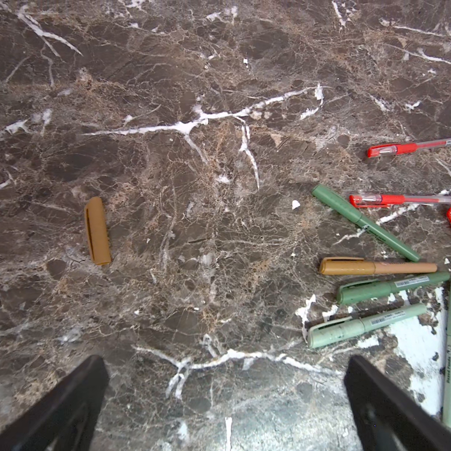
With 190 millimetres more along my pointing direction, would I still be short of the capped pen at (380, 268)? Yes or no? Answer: No
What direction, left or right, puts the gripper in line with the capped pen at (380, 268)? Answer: Right
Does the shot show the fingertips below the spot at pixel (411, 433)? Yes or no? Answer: No
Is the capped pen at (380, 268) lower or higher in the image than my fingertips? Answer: Higher
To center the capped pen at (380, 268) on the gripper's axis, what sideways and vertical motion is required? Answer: 168 millimetres to the right, 69 millimetres down
